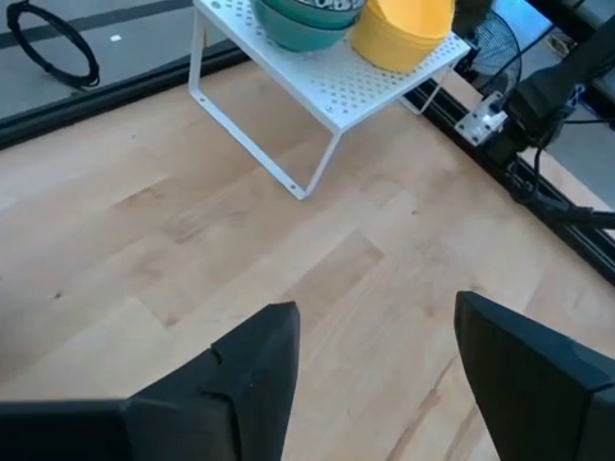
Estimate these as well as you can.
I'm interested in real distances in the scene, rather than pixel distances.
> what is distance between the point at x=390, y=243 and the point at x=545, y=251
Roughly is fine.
275 millimetres
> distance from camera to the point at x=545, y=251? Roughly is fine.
614 millimetres
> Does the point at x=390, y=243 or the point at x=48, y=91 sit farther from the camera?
the point at x=48, y=91
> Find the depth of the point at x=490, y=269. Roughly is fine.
560 millimetres
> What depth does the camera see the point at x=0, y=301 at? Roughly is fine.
368 millimetres
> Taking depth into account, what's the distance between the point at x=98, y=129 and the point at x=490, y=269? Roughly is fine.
523 millimetres
